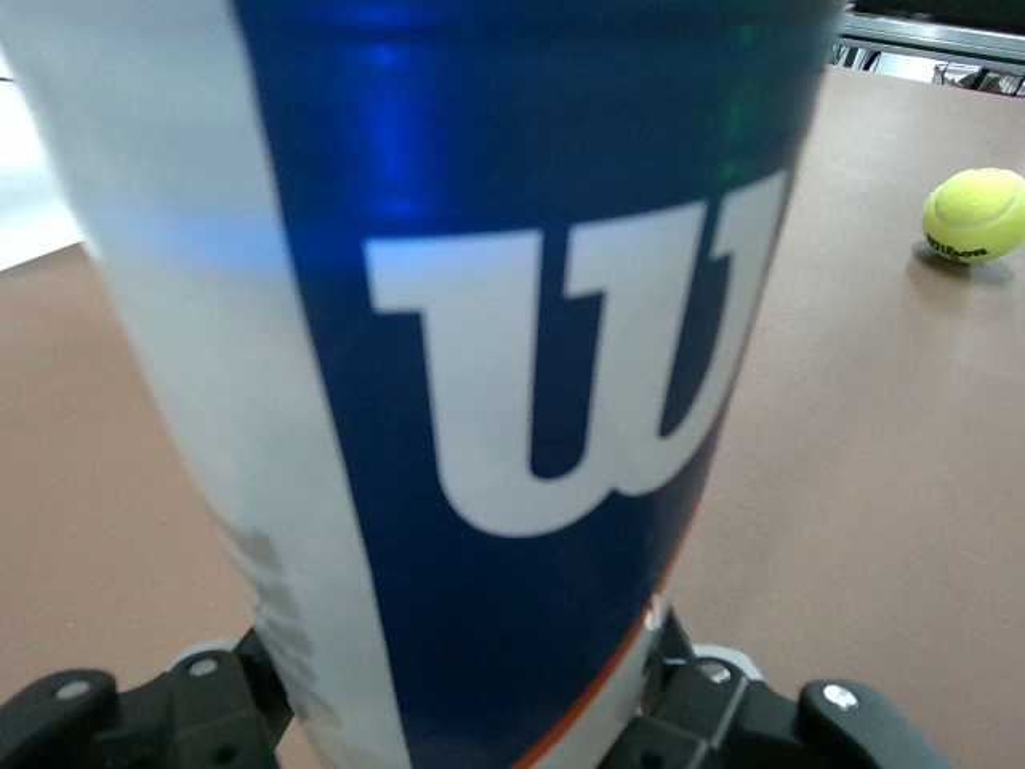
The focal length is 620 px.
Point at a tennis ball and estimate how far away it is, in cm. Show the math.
Position in the image: (972, 217)
Opposite edges: (973, 169), (973, 261)
Span in the image = 261 - 169 = 92 px
Real span ≈ 6.7 cm
Depth = focal length · real span / span in the image = 620 · 6.7 / 92 = 45.2 cm
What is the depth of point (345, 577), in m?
0.083
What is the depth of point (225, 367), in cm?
7.0
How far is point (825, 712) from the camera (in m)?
0.100
